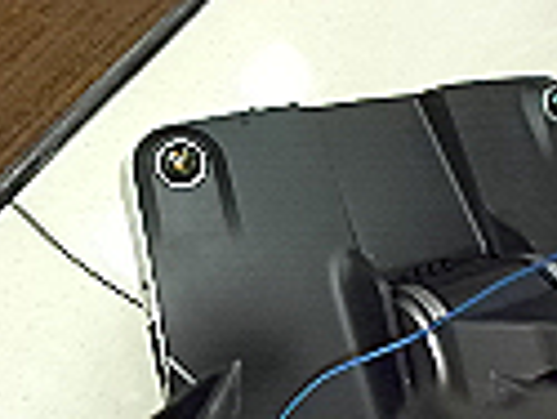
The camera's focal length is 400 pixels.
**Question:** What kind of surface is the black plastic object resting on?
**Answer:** It is resting on a plain, off-white surface.

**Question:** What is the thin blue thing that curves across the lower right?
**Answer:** A blue wire or cable

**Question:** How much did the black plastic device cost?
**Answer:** The photo doesn't show its price, so I can't tell.

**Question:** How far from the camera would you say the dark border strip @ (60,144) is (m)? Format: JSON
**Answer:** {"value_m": 0.679}

